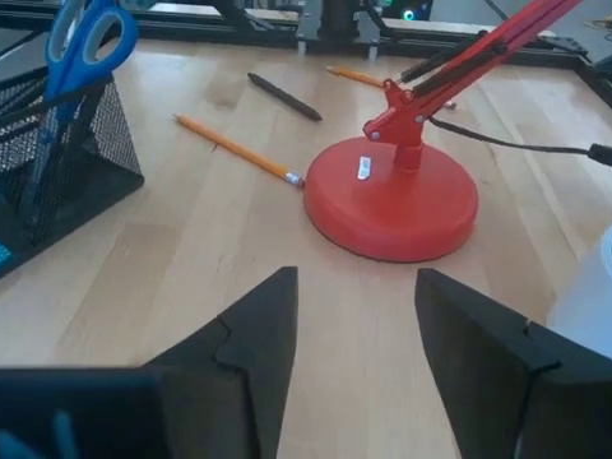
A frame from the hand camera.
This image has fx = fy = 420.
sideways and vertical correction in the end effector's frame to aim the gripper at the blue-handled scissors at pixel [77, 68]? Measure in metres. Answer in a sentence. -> Aligning the claw with the blue-handled scissors at pixel [77, 68] in the gripper's own frame takes 0.177 meters left and 0.061 meters up.
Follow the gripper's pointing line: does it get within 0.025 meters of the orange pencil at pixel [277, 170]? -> Nope.
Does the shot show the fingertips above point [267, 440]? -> Yep.
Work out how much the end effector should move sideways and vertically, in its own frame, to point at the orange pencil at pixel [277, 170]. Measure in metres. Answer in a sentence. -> To line the gripper up with the orange pencil at pixel [277, 170] in its own frame, it should move 0.049 meters left and 0.027 meters down.
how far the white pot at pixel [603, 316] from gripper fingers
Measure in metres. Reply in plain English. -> Distance from the fingertips to the white pot at pixel [603, 316]: 0.184 meters.
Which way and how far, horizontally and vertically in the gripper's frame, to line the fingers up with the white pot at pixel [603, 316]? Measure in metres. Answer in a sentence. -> The alignment correction needed for the white pot at pixel [603, 316] in the gripper's own frame is 0.142 meters right and 0.065 meters down.
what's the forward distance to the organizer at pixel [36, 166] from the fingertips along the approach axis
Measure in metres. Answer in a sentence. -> For the fingertips to be even with the organizer at pixel [36, 166], the arm must advance 0.191 meters.
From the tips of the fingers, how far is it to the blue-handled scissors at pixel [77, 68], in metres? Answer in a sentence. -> Measured from the fingertips, the blue-handled scissors at pixel [77, 68] are 0.281 meters away.
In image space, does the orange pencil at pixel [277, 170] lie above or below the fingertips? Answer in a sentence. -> In the 2D image, the orange pencil at pixel [277, 170] is above the fingertips.
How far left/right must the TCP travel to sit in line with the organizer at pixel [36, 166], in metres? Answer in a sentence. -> Measured left/right from the fingertips, the organizer at pixel [36, 166] sits 0.208 meters left.
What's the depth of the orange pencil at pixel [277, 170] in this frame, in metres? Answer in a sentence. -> In camera coordinates, the orange pencil at pixel [277, 170] has a depth of 0.387 meters.
